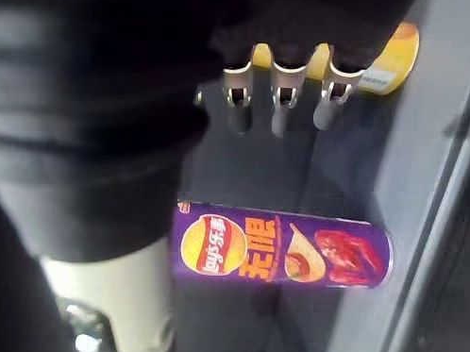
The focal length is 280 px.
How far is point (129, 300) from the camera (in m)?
0.072
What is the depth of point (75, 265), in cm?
6.2
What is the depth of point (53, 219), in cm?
5.4
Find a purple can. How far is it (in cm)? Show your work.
Pixel: (220, 243)
Endpoints: (279, 282), (284, 213)
Size in pixels = √((284 − 279)² + (282 − 213)²) = 69 px
True size ≈ 4.6 cm
Distance from the camera = focal length × true size ÷ size in pixels = 280 × 4.6 ÷ 69 = 18.7 cm
